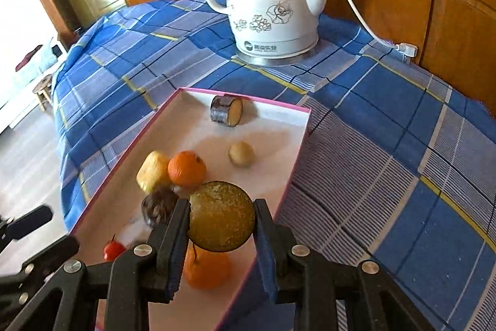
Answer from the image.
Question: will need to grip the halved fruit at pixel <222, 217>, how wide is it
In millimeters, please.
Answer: 30 millimeters

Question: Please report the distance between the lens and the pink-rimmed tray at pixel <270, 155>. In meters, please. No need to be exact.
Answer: 0.25 meters

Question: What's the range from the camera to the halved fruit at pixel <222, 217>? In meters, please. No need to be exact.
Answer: 0.10 meters

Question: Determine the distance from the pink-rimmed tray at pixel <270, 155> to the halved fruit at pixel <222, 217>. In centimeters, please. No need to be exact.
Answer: 16 centimeters

